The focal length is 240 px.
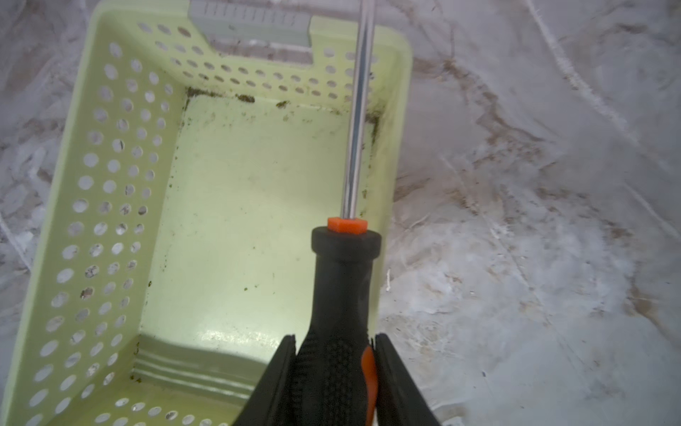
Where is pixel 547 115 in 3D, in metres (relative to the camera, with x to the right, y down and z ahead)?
(0.192, -0.080, 0.216)

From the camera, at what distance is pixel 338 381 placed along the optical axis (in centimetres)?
7.4

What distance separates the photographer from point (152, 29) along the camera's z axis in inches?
6.59

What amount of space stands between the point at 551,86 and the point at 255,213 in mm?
292

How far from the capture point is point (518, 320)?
208mm

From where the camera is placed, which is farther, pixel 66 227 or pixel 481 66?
pixel 481 66

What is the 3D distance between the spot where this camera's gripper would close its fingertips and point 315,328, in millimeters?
20

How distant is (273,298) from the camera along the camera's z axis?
21.8 cm

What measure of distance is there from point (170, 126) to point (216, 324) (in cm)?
17.6

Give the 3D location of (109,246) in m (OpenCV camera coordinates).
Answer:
(-0.176, 0.027, 0.186)

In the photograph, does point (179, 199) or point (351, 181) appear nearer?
point (351, 181)

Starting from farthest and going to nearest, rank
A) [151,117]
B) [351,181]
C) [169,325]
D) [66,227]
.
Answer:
[169,325], [151,117], [66,227], [351,181]

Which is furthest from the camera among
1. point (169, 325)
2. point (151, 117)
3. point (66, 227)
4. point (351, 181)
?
point (169, 325)

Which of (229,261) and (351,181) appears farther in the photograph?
(229,261)

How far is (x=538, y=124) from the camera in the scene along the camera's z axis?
21.6 cm

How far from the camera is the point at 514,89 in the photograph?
0.22 meters

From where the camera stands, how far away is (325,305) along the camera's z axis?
0.08m

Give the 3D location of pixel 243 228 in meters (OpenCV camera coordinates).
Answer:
(-0.085, 0.016, 0.224)

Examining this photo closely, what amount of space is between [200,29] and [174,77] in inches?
3.00

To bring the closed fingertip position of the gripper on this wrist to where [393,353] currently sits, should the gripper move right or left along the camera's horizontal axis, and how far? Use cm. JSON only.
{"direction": "right", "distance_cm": 2.1}

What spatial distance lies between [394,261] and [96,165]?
0.780ft

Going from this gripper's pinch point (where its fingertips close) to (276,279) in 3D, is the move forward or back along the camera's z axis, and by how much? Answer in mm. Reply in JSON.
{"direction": "forward", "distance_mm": 124}

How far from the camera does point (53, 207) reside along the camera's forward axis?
0.15 metres

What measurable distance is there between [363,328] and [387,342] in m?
0.01

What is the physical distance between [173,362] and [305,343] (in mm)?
215

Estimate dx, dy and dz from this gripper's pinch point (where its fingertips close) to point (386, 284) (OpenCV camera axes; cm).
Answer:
(4.8, 1.3, 12.1)

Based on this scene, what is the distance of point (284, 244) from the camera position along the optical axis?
0.22 metres
